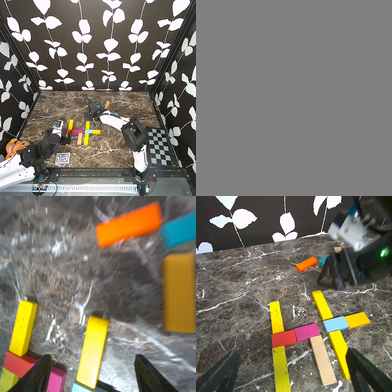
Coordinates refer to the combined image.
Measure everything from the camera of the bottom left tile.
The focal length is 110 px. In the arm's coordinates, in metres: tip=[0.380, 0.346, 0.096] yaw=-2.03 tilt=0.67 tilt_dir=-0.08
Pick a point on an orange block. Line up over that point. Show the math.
Orange block: pixel (129, 224)
Where the gripper would land: (105, 342)
Gap right in the picture ~ 0.038 m
Gap up in the picture ~ 0.159 m
Picture right, in the arm's axes = (cos(yaw), sin(yaw)) = (cos(-2.03), sin(-2.03)) = (-0.443, -0.896)
Picture up, in the arm's axes = (-sin(yaw), cos(yaw)) = (0.896, -0.443)
Move = gap right * picture right + gap up * picture up = 0.038 * (-0.443, -0.896) + 0.159 * (0.896, -0.443) = (0.126, -0.104) m
New position = tip + move = (0.380, 0.346) + (0.126, -0.104) = (0.506, 0.242) m
Length of the move = sqrt(0.126**2 + (-0.104)**2) = 0.163 m
Lined up already (within 0.02 m)? 0.163 >= 0.02, so no
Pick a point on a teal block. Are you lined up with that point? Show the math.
Teal block: pixel (193, 224)
Where the gripper would land: (105, 342)
Gap right in the picture ~ 0.115 m
Gap up in the picture ~ 0.142 m
Picture right, in the arm's axes = (cos(yaw), sin(yaw)) = (cos(-2.03), sin(-2.03)) = (-0.443, -0.896)
Picture up, in the arm's axes = (-sin(yaw), cos(yaw)) = (0.896, -0.443)
Move = gap right * picture right + gap up * picture up = 0.115 * (-0.443, -0.896) + 0.142 * (0.896, -0.443) = (0.076, -0.166) m
New position = tip + move = (0.380, 0.346) + (0.076, -0.166) = (0.456, 0.180) m
Length of the move = sqrt(0.076**2 + (-0.166)**2) = 0.183 m
Lined up (within 0.02 m)? 0.183 >= 0.02, so no
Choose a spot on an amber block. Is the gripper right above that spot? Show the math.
Amber block: pixel (180, 292)
Where the gripper would land: (105, 342)
Gap right in the picture ~ 0.096 m
Gap up in the picture ~ 0.062 m
Picture right, in the arm's axes = (cos(yaw), sin(yaw)) = (cos(-2.03), sin(-2.03)) = (-0.443, -0.896)
Picture up, in the arm's axes = (-sin(yaw), cos(yaw)) = (0.896, -0.443)
Move = gap right * picture right + gap up * picture up = 0.096 * (-0.443, -0.896) + 0.062 * (0.896, -0.443) = (0.013, -0.113) m
New position = tip + move = (0.380, 0.346) + (0.013, -0.113) = (0.393, 0.233) m
Length of the move = sqrt(0.013**2 + (-0.113)**2) = 0.114 m
Lined up (within 0.02 m)? 0.114 >= 0.02, so no
